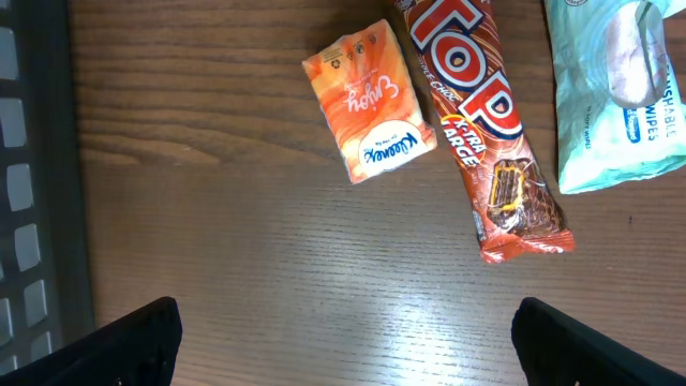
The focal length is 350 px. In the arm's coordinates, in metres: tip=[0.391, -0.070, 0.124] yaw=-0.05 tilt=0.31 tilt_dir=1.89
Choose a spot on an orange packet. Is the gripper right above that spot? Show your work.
Orange packet: at (358, 75)
Going straight down, the gripper lands at: (368, 212)
Error right in the image ≈ -0.005 m
Error up in the image ≈ 0.080 m
Image right, in the arm's axes = (cos(yaw), sin(yaw)) = (cos(-0.05), sin(-0.05)) = (0.999, -0.050)
Image up, in the arm's axes = (-sin(yaw), cos(yaw)) = (0.050, 0.999)
Move = error right * image right + error up * image up = -0.005 * (0.999, -0.050) + 0.080 * (0.050, 0.999) = (-0.001, 0.080) m
Goal = tip + move = (0.391, -0.070) + (-0.001, 0.080) = (0.390, 0.010) m
Length of the move = sqrt((-0.001)^2 + 0.080^2) = 0.080 m
Lined up (within 0.02 m)? 0.080 >= 0.02, so no
